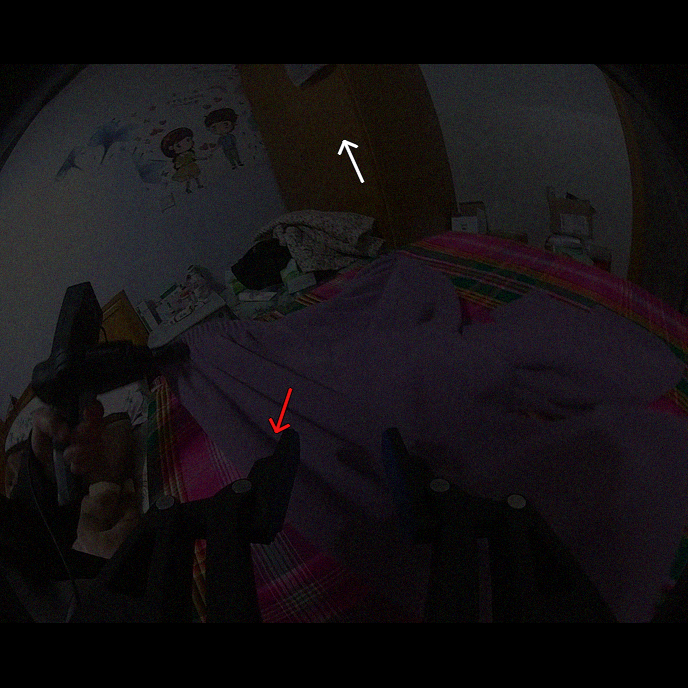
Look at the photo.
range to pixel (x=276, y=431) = 18.3cm
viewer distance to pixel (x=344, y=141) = 76.5cm
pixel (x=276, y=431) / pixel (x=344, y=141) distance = 110.7cm
